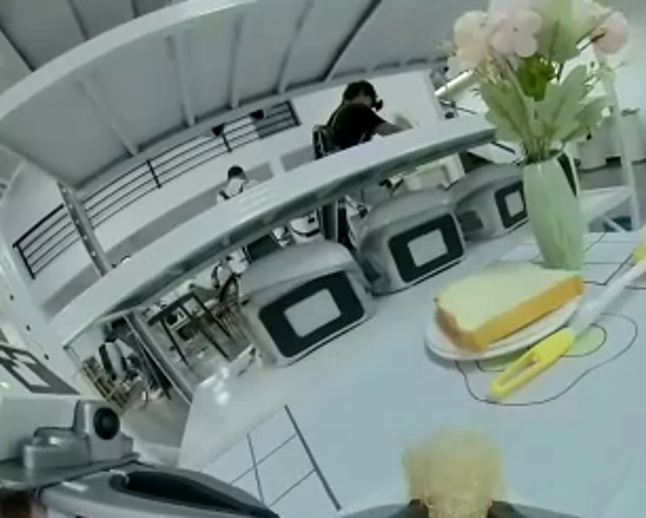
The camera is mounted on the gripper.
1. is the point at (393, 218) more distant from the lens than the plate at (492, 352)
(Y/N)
Y
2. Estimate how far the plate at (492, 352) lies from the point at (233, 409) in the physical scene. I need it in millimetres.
I'd say 688 mm.
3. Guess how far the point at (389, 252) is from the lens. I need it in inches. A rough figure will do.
36 in or so.
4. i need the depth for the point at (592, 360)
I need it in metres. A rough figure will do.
Around 0.15 m.
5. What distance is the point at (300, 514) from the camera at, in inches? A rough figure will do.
Maybe 7 in.
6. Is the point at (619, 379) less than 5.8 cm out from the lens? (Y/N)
N
